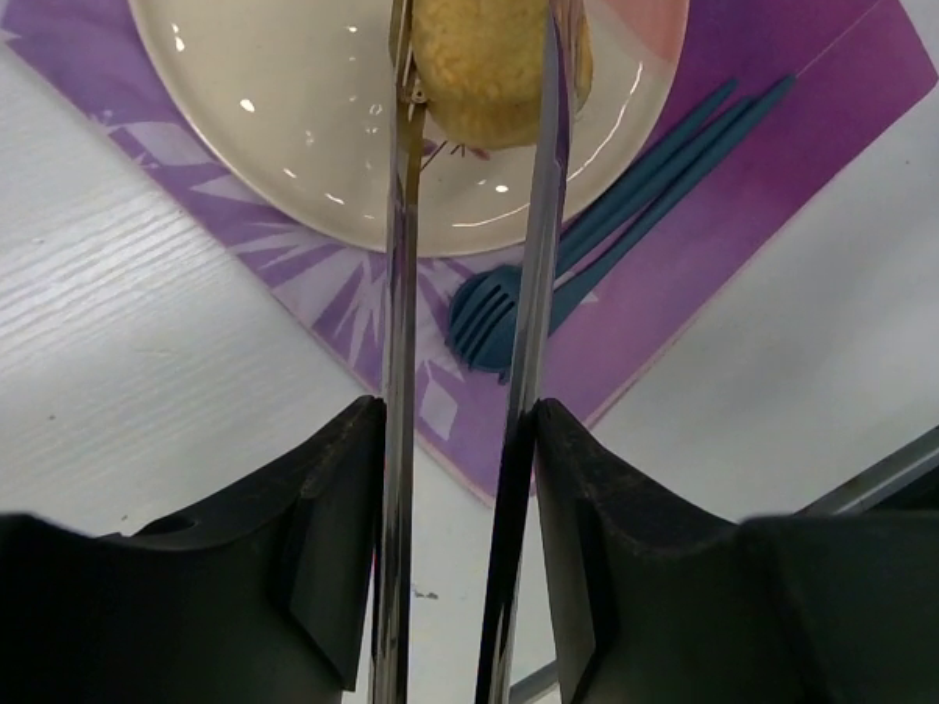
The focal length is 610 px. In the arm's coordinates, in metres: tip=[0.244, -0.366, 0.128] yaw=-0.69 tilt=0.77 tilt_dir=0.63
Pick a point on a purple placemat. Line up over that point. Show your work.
Purple placemat: pixel (821, 17)
Spot straight below the gripper: (409, 340)
Error right in the image ≈ 0.186 m
Error up in the image ≈ 0.138 m
Image right, in the arm's axes = (cos(yaw), sin(yaw)) = (cos(-0.69), sin(-0.69)) = (0.771, -0.637)
Image up, in the arm's axes = (-sin(yaw), cos(yaw)) = (0.637, 0.771)
Move = error right × image right + error up × image up = 0.186 × (0.771, -0.637) + 0.138 × (0.637, 0.771) = (0.231, -0.012) m
Goal = tip + move = (0.244, -0.366) + (0.231, -0.012) = (0.475, -0.378) m
Length of the move = √(0.231² + (-0.012)²) = 0.231 m
Lined up already (within 0.02 m)? 0.231 ≥ 0.02, so no
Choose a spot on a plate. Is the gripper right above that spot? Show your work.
Plate: pixel (267, 47)
Spot straight below the gripper: (409, 340)
Error right in the image ≈ -0.050 m
Error up in the image ≈ 0.111 m
Image right, in the arm's axes = (cos(yaw), sin(yaw)) = (cos(-0.69), sin(-0.69)) = (0.771, -0.637)
Image up, in the arm's axes = (-sin(yaw), cos(yaw)) = (0.637, 0.771)
Move = error right × image right + error up × image up = -0.050 × (0.771, -0.637) + 0.111 × (0.637, 0.771) = (0.032, 0.117) m
Goal = tip + move = (0.244, -0.366) + (0.032, 0.117) = (0.276, -0.249) m
Length of the move = √(0.032² + 0.117²) = 0.121 m
Lined up (within 0.02 m)? 0.121 ≥ 0.02, so no
